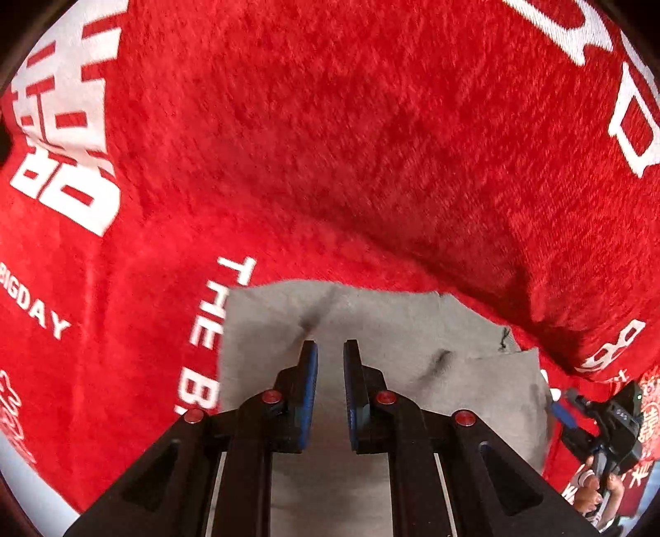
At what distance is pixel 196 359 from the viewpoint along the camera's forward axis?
0.187 m

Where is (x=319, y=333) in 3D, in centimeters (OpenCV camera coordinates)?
(-0.9, 4.5, 21.0)

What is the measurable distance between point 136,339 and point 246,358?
0.369 feet

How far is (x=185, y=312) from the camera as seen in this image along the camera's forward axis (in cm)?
19.8

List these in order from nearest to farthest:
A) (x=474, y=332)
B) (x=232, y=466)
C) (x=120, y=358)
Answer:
1. (x=232, y=466)
2. (x=120, y=358)
3. (x=474, y=332)

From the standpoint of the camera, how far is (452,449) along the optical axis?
0.066 meters

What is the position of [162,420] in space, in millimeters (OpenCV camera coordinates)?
(-147, 123, 161)

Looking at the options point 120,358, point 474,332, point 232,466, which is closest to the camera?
point 232,466

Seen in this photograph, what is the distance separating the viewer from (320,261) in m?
0.234

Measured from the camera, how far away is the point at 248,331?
7.72 inches

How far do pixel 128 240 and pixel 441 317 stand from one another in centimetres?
34.0

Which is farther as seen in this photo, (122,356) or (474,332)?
(474,332)

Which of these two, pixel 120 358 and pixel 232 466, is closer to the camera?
pixel 232 466

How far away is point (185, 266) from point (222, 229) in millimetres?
50

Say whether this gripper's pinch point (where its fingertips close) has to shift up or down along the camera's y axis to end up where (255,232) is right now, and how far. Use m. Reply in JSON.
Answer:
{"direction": "up", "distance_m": 0.080}

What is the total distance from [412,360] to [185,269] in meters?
0.232

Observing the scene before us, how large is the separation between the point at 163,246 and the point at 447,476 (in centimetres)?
27.4

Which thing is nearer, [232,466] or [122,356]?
[232,466]

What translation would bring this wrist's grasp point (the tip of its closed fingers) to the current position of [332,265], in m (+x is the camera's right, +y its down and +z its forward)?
(0.001, -0.048, 0.105)

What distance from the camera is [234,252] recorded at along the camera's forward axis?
0.224 meters

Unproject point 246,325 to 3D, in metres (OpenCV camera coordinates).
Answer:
(-0.069, 0.037, 0.198)

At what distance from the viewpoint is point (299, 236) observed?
0.229 metres

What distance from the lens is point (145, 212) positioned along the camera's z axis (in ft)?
0.712

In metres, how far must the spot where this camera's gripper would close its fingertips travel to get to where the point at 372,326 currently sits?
0.105

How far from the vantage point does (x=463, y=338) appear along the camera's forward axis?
0.806 ft

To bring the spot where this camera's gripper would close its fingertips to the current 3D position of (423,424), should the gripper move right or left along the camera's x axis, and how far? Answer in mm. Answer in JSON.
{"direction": "right", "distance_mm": 31}

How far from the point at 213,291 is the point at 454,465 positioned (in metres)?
0.214
